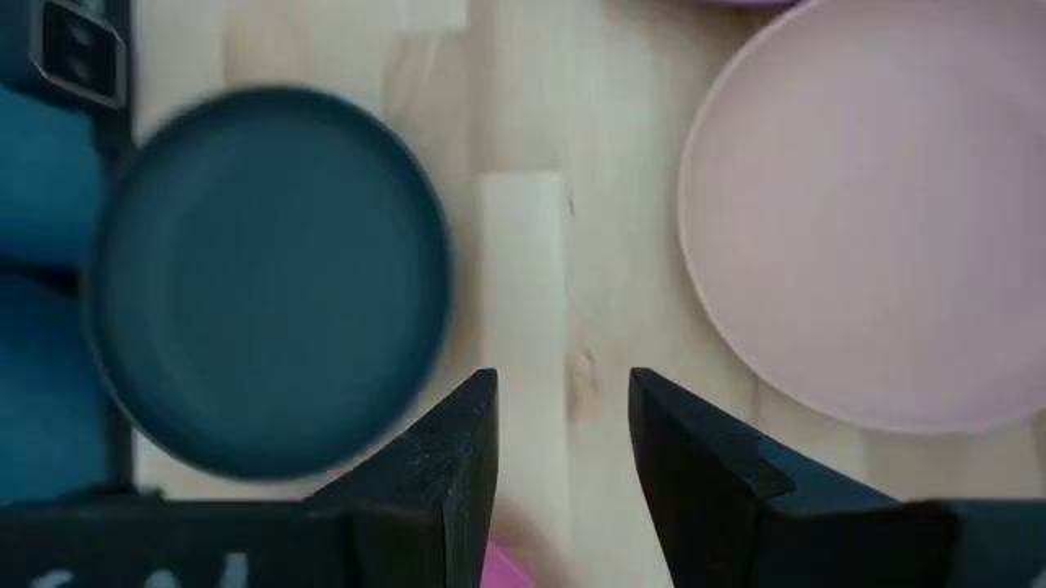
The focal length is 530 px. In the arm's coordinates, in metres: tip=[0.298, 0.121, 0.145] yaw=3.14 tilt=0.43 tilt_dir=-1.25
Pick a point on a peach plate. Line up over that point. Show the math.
Peach plate: at (875, 213)
Going straight down, the gripper lands at: (586, 352)
Offset right in the picture ≈ 0.136 m
Offset up in the picture ≈ 0.067 m
Picture right, in the arm's axes = (cos(yaw), sin(yaw)) = (cos(3.14), sin(3.14)) = (-1.000, 0.002)
Picture up, in the arm's axes = (-sin(yaw), cos(yaw)) = (-0.002, -1.000)
Move = offset right · picture right + offset up · picture up = 0.136 · (-1.000, 0.002) + 0.067 · (-0.002, -1.000) = (-0.136, -0.067) m
Target = tip + move = (0.298, 0.121) + (-0.136, -0.067) = (0.162, 0.054) m
Length of the move = √((-0.136)² + (-0.067)²) = 0.152 m
Lined up before moving (within 0.02 m)? 0.152 ≥ 0.02, so no
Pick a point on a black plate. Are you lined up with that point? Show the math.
Black plate: at (270, 280)
Going straight down, the gripper lands at: (586, 352)
Offset right in the picture ≈ -0.166 m
Offset up in the picture ≈ 0.038 m
Picture right, in the arm's axes = (cos(yaw), sin(yaw)) = (cos(3.14), sin(3.14)) = (-1.000, 0.002)
Picture up, in the arm's axes = (-sin(yaw), cos(yaw)) = (-0.002, -1.000)
Move = offset right · picture right + offset up · picture up = -0.166 · (-1.000, 0.002) + 0.038 · (-0.002, -1.000) = (0.166, -0.038) m
Target = tip + move = (0.298, 0.121) + (0.166, -0.038) = (0.464, 0.083) m
Length of the move = √(0.166² + (-0.038)²) = 0.170 m
Lined up (within 0.02 m)? 0.170 ≥ 0.02, so no
